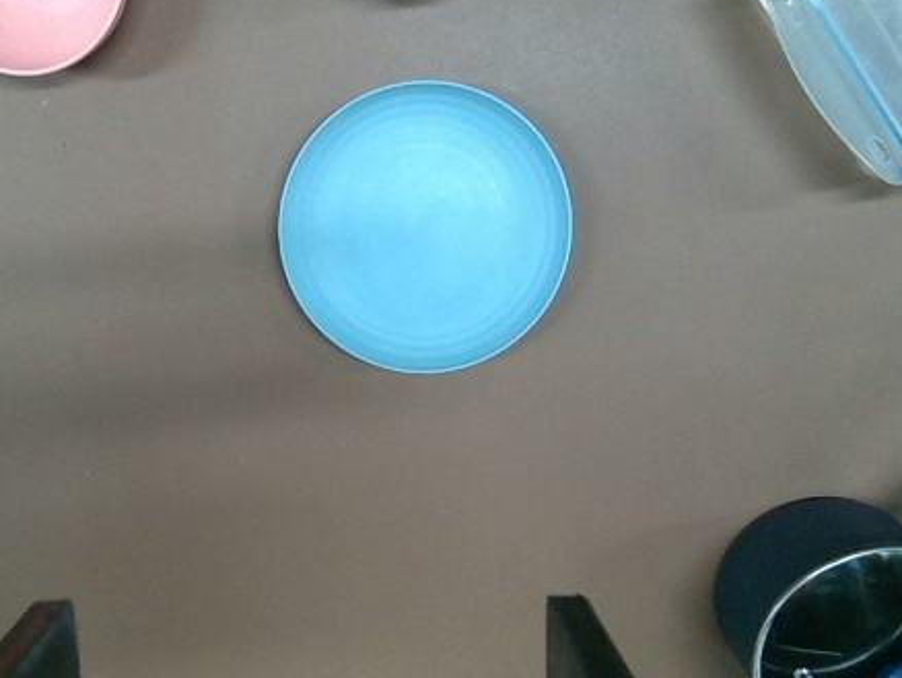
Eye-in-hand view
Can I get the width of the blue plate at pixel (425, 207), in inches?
7.9 in
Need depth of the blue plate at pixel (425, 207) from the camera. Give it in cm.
55.9 cm
